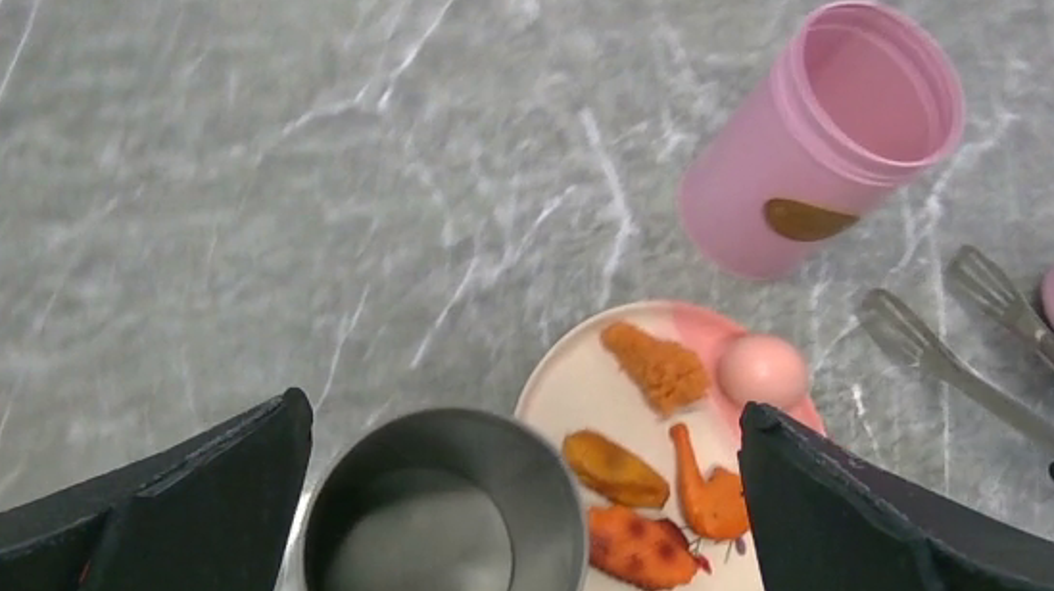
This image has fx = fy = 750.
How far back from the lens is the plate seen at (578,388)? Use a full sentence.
Along the camera's viewing axis, the plate seen at (578,388) is 18.0in out.
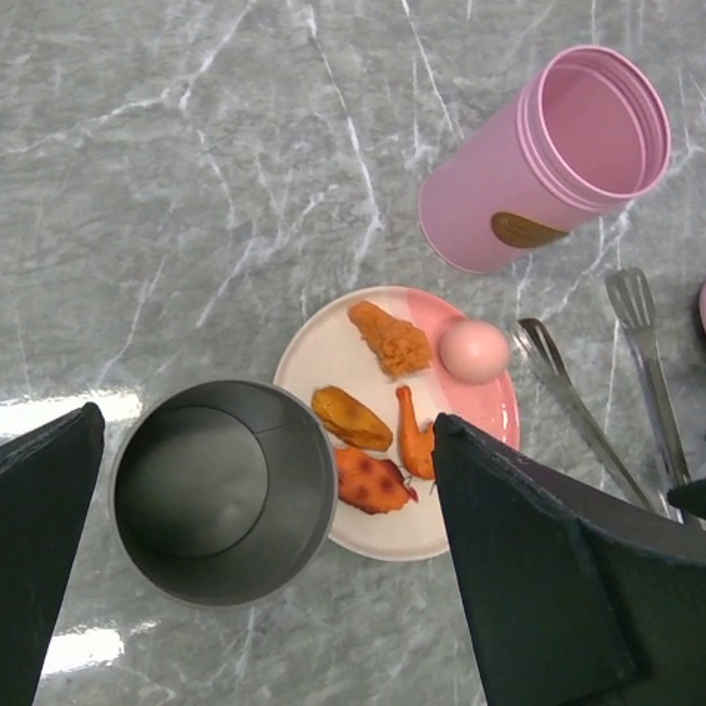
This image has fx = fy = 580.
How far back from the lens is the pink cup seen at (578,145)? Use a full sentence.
Along the camera's viewing axis, the pink cup seen at (578,145) is 17.2in out.
